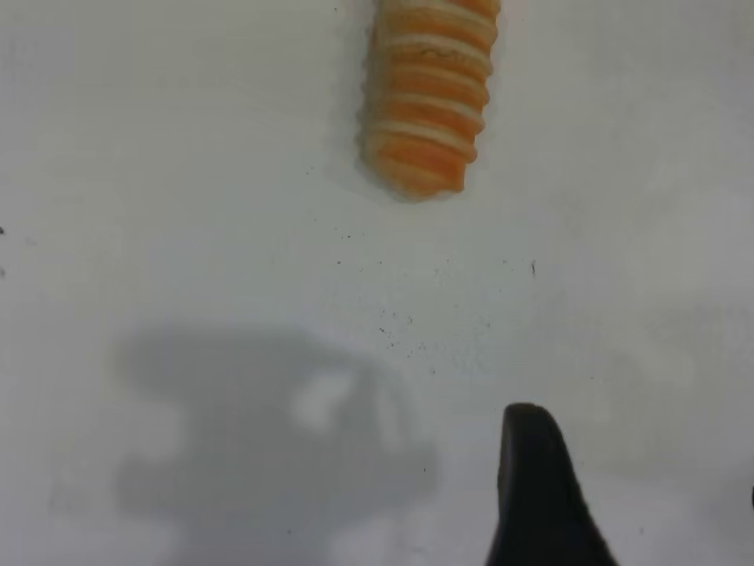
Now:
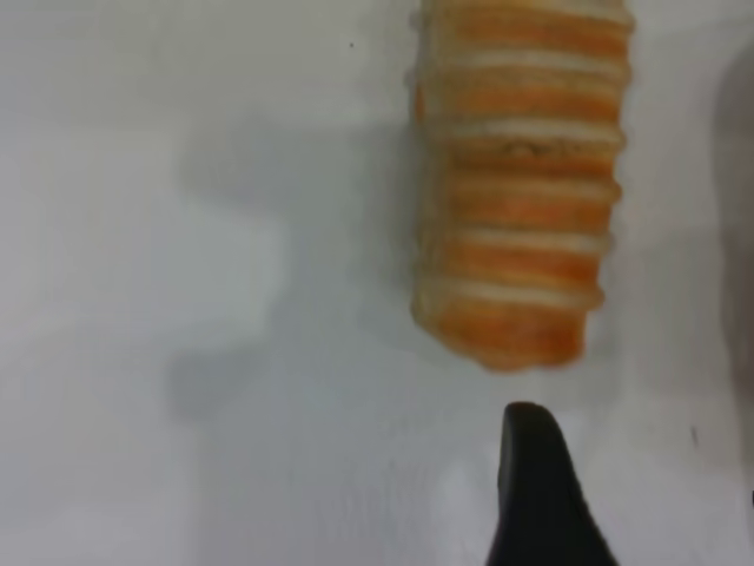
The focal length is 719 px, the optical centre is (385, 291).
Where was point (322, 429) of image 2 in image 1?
[296, 235]
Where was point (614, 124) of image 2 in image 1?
[485, 53]
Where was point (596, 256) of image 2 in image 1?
[473, 124]
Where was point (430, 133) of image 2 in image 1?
[380, 47]
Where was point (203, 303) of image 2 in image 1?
[227, 144]
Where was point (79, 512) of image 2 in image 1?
[127, 268]
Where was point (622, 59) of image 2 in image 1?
[491, 20]
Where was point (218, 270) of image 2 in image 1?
[239, 125]
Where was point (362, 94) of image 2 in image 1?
[339, 35]
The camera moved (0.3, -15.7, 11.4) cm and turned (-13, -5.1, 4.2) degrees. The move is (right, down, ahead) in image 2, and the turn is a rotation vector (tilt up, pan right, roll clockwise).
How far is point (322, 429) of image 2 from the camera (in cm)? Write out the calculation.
Same point in image 1: (296, 235)
Lens distortion: small
Corrected for the turn = (296, 235) rotated by (13, 5.1, -4.2) degrees = (348, 71)
Disparity in y = 71 − 429 = -358 px
Pixels from centre = 71 − 291 = -220 px
Depth = (focal length × move down − pixels from centre × move ahead) / disparity = (719 × (-15.7) − (-220) × 11.4) / (-358) = (-11288.3 − (-2508)) / (-358) = -8780.3 / (-358) = 24.5 cm
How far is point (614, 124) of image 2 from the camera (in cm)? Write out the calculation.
Same point in image 1: (485, 53)
Lens distortion: small
Corrected for the turn = (485, 53) rotated by (13, 5.1, -4.2) degrees = (540, -163)
Disparity in y = -163 − 124 = -287 px
Pixels from centre = -163 − 291 = -454 px
Depth = (focal length × move down − pixels from centre × move ahead) / disparity = (719 × (-15.7) − (-454) × 11.4) / (-287) = (-11288.3 − (-5175.6)) / (-287) = -6112.7 / (-287) = 21.3 cm
